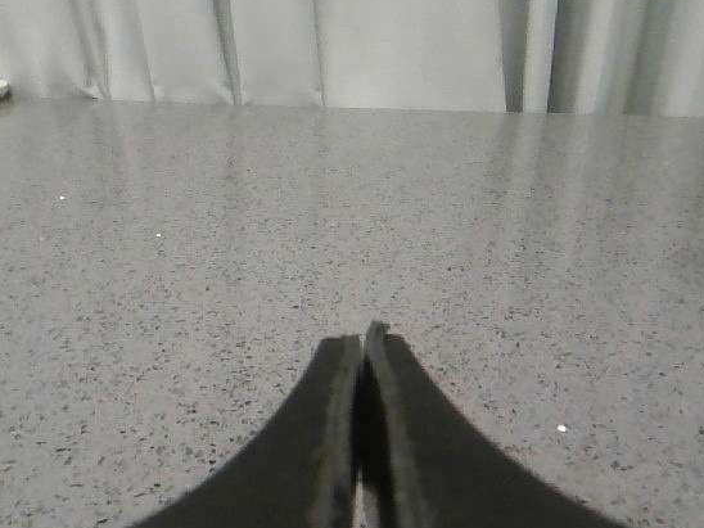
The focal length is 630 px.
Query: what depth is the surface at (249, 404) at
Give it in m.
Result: roughly 0.243m
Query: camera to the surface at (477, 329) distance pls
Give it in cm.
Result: roughly 29.0cm
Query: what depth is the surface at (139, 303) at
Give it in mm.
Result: roughly 307mm
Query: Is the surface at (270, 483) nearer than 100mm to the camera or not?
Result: yes
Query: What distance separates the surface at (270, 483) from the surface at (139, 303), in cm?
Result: roughly 25.4cm
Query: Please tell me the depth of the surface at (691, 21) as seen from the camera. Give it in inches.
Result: roughly 24.5in
